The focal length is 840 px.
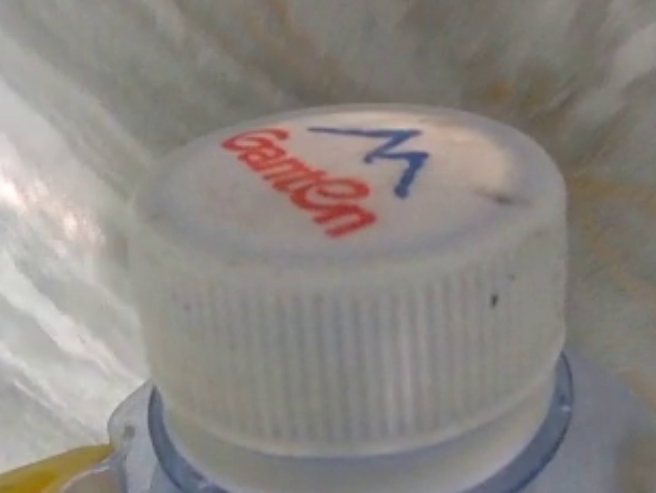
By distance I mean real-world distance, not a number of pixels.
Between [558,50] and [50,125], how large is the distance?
6.5cm

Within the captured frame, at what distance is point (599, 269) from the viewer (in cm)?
11.4

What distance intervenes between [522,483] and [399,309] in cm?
2.2

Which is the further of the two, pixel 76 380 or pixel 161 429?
pixel 76 380

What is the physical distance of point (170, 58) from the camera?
0.103 metres

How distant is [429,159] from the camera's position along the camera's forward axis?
0.271 feet

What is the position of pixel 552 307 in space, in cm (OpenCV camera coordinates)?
(2.1, 0.6, 7.7)

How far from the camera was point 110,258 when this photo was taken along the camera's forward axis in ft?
0.373

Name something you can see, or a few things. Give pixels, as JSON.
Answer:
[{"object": "clear bottle", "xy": [354, 367]}]

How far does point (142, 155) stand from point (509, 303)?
0.056 m

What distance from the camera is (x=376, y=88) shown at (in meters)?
0.104

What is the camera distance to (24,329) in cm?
11.8

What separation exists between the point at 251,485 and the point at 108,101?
5.3cm

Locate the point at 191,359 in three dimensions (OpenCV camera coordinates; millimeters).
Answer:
(-12, 10, 75)

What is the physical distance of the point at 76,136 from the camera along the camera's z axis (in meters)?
0.107

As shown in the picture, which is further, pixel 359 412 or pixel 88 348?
pixel 88 348

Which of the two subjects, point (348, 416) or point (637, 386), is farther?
point (637, 386)

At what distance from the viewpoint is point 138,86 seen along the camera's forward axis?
104 millimetres
